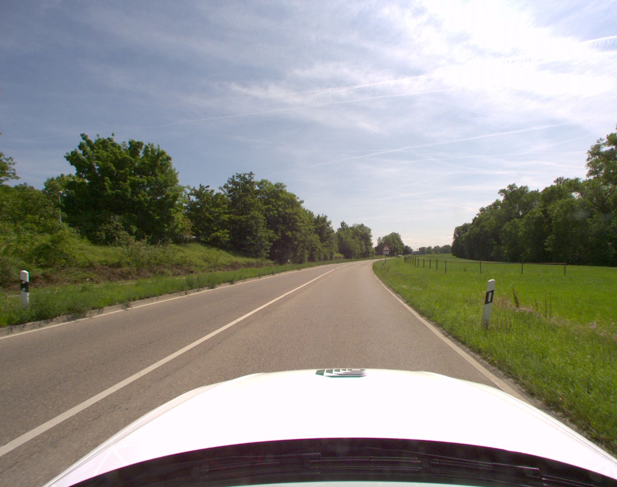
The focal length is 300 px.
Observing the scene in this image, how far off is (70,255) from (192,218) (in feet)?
70.7

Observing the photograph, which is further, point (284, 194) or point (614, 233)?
point (614, 233)

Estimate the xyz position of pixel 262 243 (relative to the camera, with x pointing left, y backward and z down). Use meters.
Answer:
(5.34, -37.45, 0.07)

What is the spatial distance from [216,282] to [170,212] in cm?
1328

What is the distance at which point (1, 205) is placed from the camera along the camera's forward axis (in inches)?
814

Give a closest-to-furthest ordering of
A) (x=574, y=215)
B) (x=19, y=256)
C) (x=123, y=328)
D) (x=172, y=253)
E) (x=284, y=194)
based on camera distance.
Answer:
(x=123, y=328), (x=19, y=256), (x=172, y=253), (x=284, y=194), (x=574, y=215)

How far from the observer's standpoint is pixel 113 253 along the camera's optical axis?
64.2 ft

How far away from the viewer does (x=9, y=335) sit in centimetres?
620

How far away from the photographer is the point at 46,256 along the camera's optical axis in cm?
1397

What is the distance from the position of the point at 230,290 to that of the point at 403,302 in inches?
293

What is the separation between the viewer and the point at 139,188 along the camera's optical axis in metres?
25.1

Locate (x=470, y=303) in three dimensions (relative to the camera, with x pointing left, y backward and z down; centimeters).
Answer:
(-420, -744, 154)

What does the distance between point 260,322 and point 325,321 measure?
4.73 ft

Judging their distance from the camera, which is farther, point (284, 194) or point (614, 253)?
point (614, 253)

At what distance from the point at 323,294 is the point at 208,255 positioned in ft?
59.4

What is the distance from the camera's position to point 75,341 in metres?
5.66

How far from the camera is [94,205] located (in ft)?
78.6

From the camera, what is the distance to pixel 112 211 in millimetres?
23422

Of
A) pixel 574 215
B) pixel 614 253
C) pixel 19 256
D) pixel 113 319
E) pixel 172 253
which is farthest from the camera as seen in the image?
pixel 574 215

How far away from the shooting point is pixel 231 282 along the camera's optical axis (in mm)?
16681

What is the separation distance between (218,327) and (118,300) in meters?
4.61

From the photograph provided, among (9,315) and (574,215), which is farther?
(574,215)

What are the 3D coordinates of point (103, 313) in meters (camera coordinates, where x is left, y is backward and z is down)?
(5.24, -8.34, 1.80)
